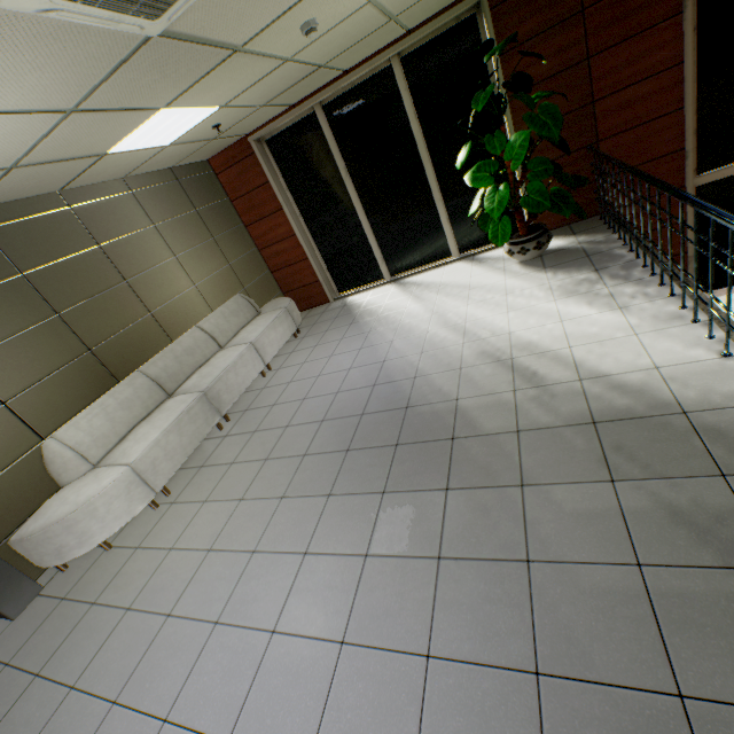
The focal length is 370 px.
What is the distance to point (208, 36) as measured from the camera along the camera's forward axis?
2.70 m

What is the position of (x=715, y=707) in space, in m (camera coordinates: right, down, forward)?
(1.26, 1.23, 1.33)

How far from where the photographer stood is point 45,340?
4.04 meters

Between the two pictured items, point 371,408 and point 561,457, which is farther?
point 371,408

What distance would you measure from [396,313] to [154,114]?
3712mm

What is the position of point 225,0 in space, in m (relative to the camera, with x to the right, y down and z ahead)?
(-0.92, -2.38, 2.38)

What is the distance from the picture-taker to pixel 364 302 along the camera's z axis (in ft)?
22.6

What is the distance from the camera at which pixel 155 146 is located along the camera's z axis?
4551 mm

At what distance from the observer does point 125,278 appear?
16.3 ft

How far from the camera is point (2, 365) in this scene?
3682 millimetres

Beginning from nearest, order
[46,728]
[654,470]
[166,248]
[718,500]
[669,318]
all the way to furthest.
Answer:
[718,500] → [654,470] → [46,728] → [669,318] → [166,248]

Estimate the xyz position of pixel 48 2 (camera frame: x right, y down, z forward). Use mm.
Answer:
(-1437, -1644, 1657)

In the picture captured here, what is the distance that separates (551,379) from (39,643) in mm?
4751

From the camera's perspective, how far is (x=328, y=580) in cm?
239

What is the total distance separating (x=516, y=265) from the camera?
5.36 m

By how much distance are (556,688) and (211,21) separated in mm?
4292

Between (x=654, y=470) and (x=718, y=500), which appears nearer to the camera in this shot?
(x=718, y=500)

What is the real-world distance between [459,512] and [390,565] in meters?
0.56

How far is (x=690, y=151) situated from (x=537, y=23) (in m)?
2.67

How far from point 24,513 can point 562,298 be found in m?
5.98

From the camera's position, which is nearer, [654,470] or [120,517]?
[654,470]

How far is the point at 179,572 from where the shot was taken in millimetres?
3014

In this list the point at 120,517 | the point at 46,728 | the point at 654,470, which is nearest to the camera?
the point at 654,470
